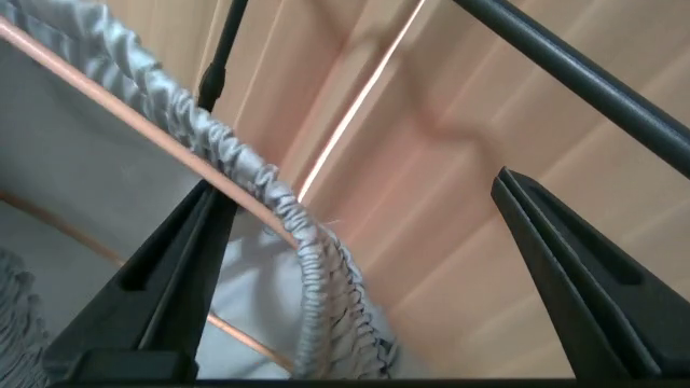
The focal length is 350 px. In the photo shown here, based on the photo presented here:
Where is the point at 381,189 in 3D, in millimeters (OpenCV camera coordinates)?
(68, -10, 622)

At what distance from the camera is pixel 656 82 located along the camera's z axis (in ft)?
1.219

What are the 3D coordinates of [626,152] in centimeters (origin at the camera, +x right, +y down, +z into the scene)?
(33.3, -5.0, 40.6)

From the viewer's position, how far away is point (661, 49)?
0.361m

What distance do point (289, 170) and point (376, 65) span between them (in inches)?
11.32

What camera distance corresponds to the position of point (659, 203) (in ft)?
1.336

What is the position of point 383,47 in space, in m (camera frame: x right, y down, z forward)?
(0.059, -0.216, 0.514)

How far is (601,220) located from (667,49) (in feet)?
0.669

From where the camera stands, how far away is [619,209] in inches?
16.96

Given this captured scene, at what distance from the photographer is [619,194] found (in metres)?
0.425

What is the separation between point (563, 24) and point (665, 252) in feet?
0.985

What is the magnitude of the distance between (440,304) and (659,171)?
381 millimetres

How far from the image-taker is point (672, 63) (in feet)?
1.181

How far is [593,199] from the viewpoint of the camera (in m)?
0.442

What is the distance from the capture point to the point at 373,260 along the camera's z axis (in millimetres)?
697

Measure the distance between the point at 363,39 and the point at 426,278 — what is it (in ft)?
1.378

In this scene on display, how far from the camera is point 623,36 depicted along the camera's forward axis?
1.221ft
